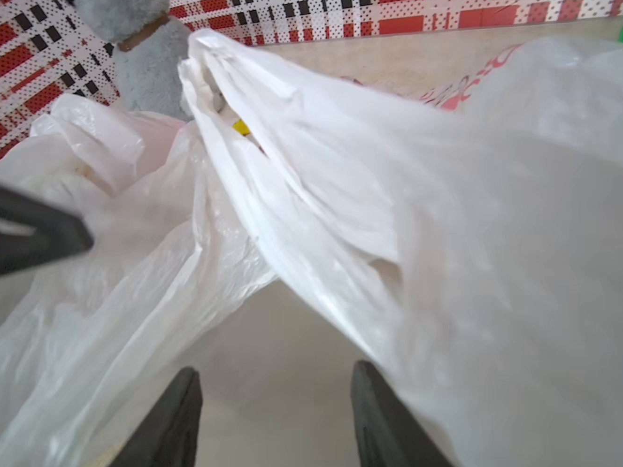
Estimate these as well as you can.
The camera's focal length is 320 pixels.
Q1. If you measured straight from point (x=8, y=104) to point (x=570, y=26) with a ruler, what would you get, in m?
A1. 0.839 m

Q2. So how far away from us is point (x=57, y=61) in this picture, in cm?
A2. 51.6 cm

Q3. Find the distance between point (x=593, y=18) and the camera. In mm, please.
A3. 411 mm

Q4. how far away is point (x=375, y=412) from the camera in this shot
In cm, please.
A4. 8.1 cm

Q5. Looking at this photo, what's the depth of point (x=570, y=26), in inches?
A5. 16.2 in

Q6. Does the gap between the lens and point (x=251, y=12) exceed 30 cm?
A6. yes

